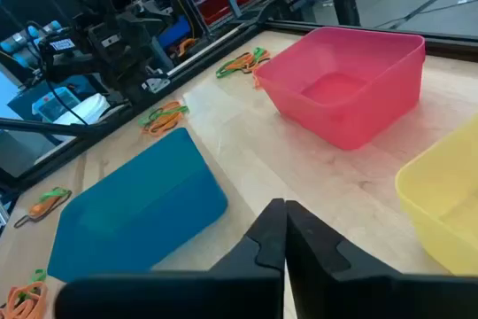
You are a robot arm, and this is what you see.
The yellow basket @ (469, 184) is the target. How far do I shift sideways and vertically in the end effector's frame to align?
right by 14.8 centimetres, down by 3.7 centimetres
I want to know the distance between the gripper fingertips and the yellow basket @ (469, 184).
about 18.3 centimetres
